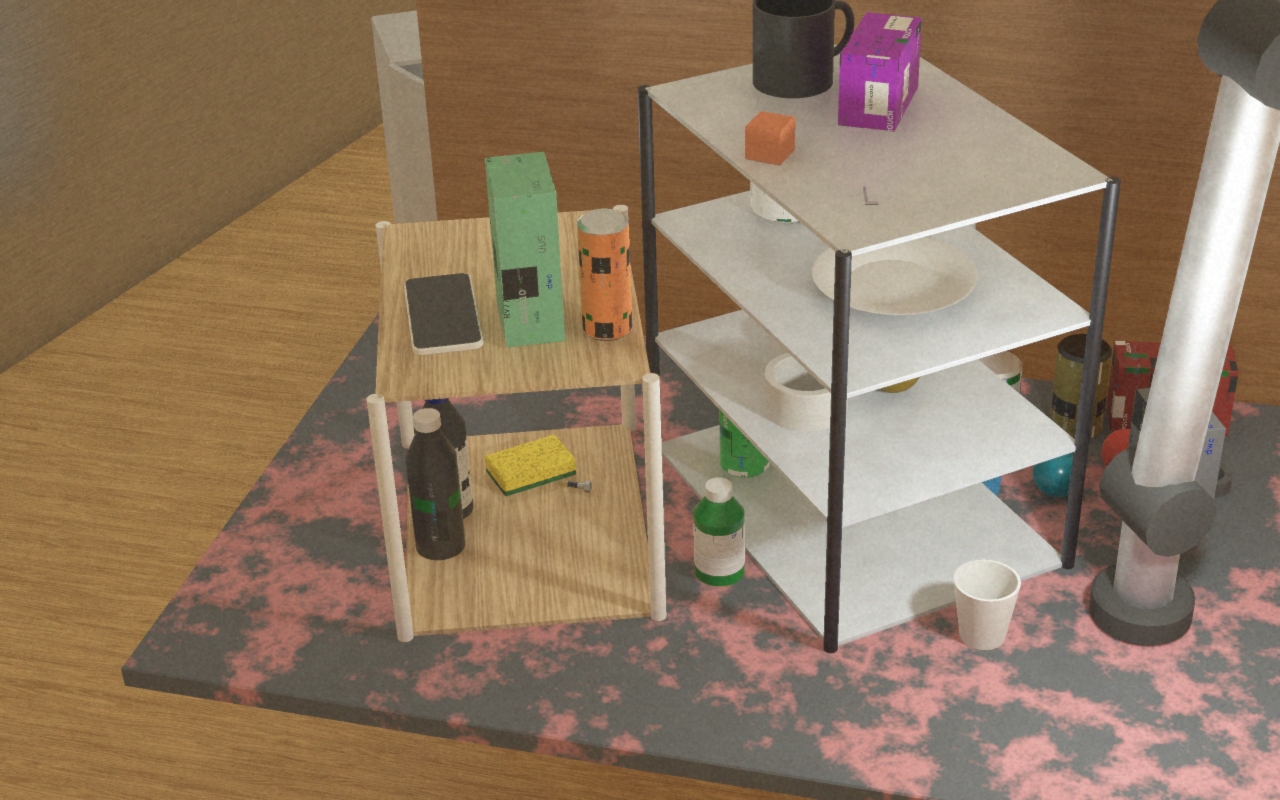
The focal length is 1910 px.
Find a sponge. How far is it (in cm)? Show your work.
Pixel: (530, 465)
Opposite edges: (491, 477), (569, 452)
Span in the image = sqrt((569 - 491)**2 + (477 - 452)**2) = 82 px
Real span ~ 10.2 cm
Distance = focal length * real span / span in the image = 1910 * 10.2 / 82 = 237.6 cm
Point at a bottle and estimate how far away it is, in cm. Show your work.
Pixel: (719, 535)
Opposite edges: (694, 532), (744, 532)
Span in the image = 744 - 694 = 50 px
Real span ~ 5.6 cm
Distance = focal length * real span / span in the image = 1910 * 5.6 / 50 = 213.9 cm
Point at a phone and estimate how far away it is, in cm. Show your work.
Pixel: (442, 314)
Opposite edges: (408, 318), (476, 309)
Span in the image = sqrt((476 - 408)**2 + (318 - 309)**2) = 69 px
Real span ~ 7.4 cm
Distance = focal length * real span / span in the image = 1910 * 7.4 / 69 = 204.8 cm
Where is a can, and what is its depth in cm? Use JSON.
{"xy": [1071, 384], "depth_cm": 234.0}
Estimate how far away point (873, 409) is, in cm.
215.8
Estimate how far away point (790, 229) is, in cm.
218.2
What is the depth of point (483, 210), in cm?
289.7
